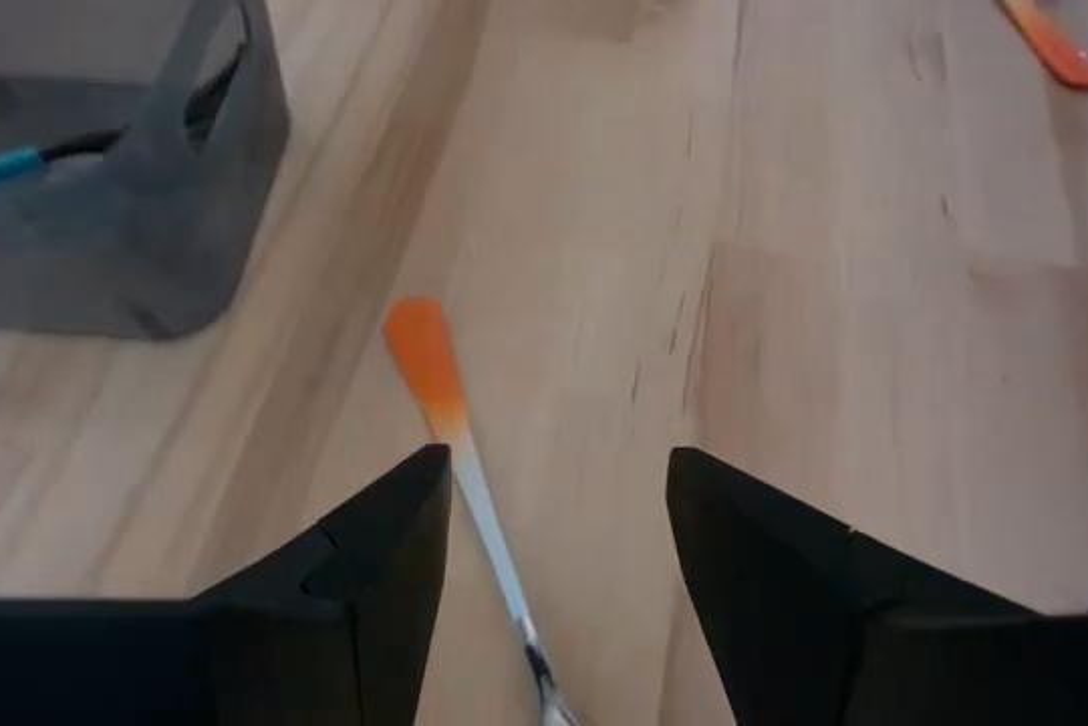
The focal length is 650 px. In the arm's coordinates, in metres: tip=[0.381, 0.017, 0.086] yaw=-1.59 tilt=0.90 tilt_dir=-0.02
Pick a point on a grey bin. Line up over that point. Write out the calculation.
Grey bin: pixel (91, 249)
Going straight down, the gripper lands at: (546, 600)
Gap right in the image ≈ -0.127 m
Gap up in the image ≈ 0.082 m
Image right, in the arm's axes = (cos(yaw), sin(yaw)) = (cos(-1.59), sin(-1.59)) = (-0.019, -1.000)
Image up, in the arm's axes = (-sin(yaw), cos(yaw)) = (1.000, -0.019)
Move = gap right · image right + gap up · image up = -0.127 · (-0.019, -1.000) + 0.082 · (1.000, -0.019) = (0.084, 0.125) m
Target = tip + move = (0.381, 0.017) + (0.084, 0.125) = (0.465, 0.142) m
Distance to move = √(0.084² + 0.125²) = 0.151 m
Lined up to begin with (within 0.02 m)? 0.151 ≥ 0.02, so no
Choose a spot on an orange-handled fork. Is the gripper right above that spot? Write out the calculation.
Orange-handled fork: pixel (418, 333)
Going straight down, the gripper lands at: (546, 600)
Gap right in the image ≈ -0.043 m
Gap up in the image ≈ 0.088 m
Image right, in the arm's axes = (cos(yaw), sin(yaw)) = (cos(-1.59), sin(-1.59)) = (-0.019, -1.000)
Image up, in the arm's axes = (-sin(yaw), cos(yaw)) = (1.000, -0.019)
Move = gap right · image right + gap up · image up = -0.043 · (-0.019, -1.000) + 0.088 · (1.000, -0.019) = (0.089, 0.041) m
Target = tip + move = (0.381, 0.017) + (0.089, 0.041) = (0.470, 0.058) m
Distance to move = √(0.089² + 0.041²) = 0.098 m
Lined up (within 0.02 m)? 0.098 ≥ 0.02, so no
